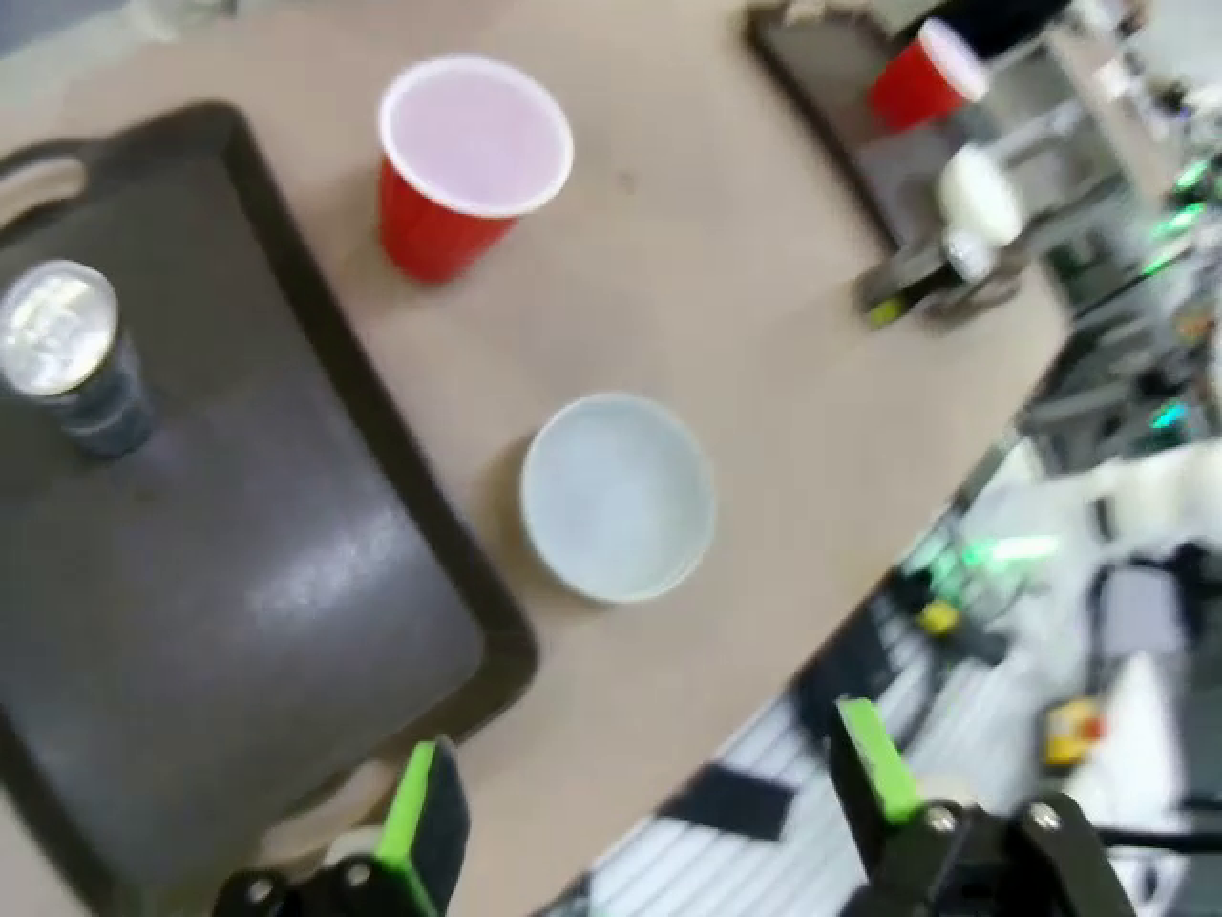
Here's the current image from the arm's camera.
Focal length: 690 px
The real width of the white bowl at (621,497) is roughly 11.6 cm.
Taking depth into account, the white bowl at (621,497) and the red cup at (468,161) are 20.7 cm apart.
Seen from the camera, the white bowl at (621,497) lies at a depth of 40.5 cm.
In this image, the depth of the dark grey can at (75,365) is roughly 18.3 cm.
